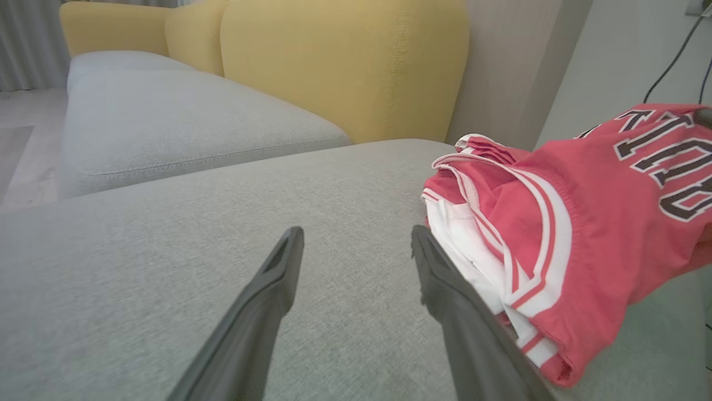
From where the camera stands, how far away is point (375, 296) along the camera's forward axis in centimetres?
16.9

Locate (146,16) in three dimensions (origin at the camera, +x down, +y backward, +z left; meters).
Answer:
(-1.427, -1.888, 1.522)

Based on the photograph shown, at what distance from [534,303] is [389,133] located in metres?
0.593

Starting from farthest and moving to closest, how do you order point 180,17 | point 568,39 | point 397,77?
point 180,17 > point 568,39 > point 397,77

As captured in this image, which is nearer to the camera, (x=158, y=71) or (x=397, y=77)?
(x=397, y=77)

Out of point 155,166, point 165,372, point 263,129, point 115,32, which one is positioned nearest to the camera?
point 165,372

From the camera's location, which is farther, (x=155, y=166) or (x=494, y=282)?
(x=155, y=166)

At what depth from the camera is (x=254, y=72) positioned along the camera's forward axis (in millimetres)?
1106

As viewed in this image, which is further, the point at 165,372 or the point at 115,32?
the point at 115,32

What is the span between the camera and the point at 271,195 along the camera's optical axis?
9.80 inches

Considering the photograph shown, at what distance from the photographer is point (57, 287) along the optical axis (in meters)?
0.142

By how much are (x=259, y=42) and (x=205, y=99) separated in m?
0.568

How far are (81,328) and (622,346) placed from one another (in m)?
0.320

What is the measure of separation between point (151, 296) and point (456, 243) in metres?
0.196

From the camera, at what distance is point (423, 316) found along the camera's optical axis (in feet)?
0.535

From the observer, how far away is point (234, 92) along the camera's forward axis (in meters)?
0.703

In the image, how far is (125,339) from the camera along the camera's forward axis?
0.125m

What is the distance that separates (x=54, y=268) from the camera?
15.3 cm

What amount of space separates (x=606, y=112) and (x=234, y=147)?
97.6cm

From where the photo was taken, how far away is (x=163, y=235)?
188 mm

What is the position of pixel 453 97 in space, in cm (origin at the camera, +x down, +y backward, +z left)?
(-32.9, -77.5, -27.9)

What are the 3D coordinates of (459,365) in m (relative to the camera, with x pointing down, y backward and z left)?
(0.039, -0.068, -0.026)

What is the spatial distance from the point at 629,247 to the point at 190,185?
33.5cm
